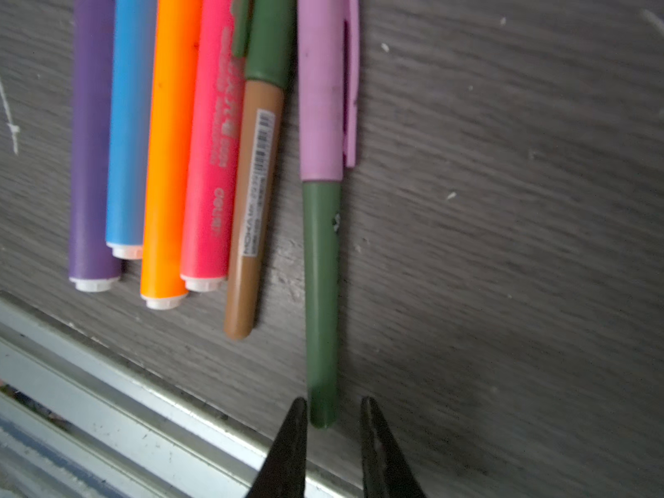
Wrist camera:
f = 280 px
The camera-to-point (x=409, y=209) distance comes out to 8.6 cm.
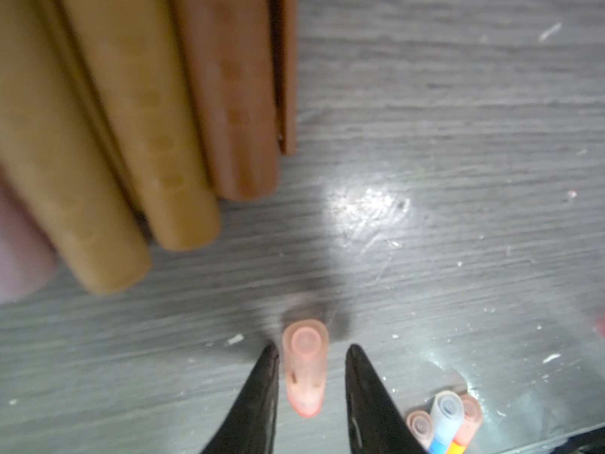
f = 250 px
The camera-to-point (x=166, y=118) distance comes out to 3.8 cm.
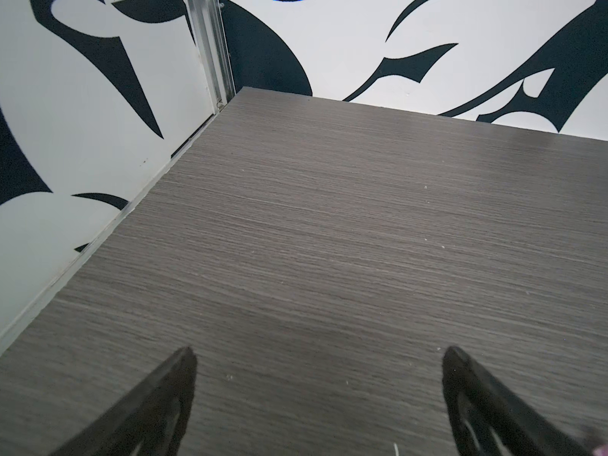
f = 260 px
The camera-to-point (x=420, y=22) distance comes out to 31.9 cm.
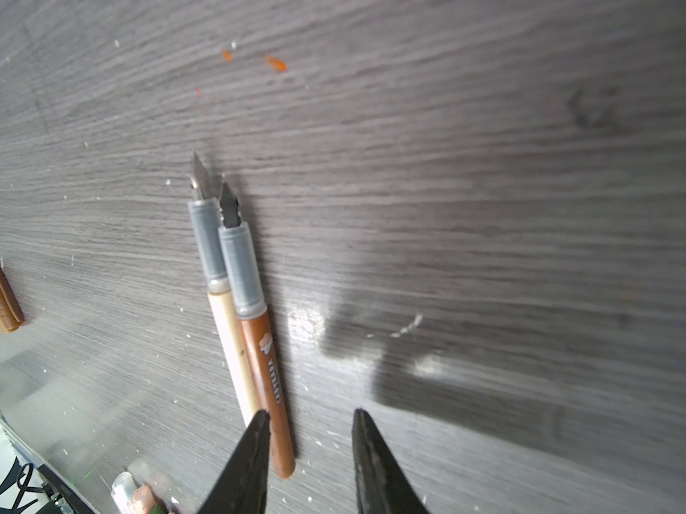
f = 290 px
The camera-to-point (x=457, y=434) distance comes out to 9.5 cm.
